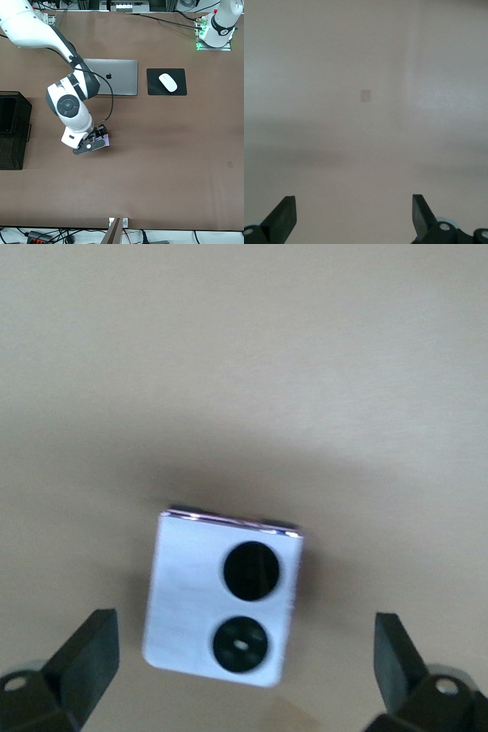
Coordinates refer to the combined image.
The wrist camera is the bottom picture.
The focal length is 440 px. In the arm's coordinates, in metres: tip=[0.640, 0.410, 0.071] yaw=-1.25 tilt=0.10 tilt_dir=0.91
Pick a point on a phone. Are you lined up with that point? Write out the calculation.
Phone: at (221, 614)
Spot straight below the gripper: (263, 576)
Gap right in the image ≈ -0.022 m
Gap up in the image ≈ -0.020 m
Image right, in the arm's axes = (cos(yaw), sin(yaw)) = (cos(-1.25), sin(-1.25)) = (0.315, -0.949)
Image up, in the arm's axes = (-sin(yaw), cos(yaw)) = (0.949, 0.315)
Move = gap right · image right + gap up · image up = -0.022 · (0.315, -0.949) + (-0.020) · (0.949, 0.315) = (-0.026, 0.015) m
Goal = tip + move = (0.640, 0.410) + (-0.026, 0.015) = (0.614, 0.425) m
Length of the move = √((-0.026)² + 0.015²) = 0.030 m
Lined up (within 0.02 m)? 0.030 ≥ 0.02, so no
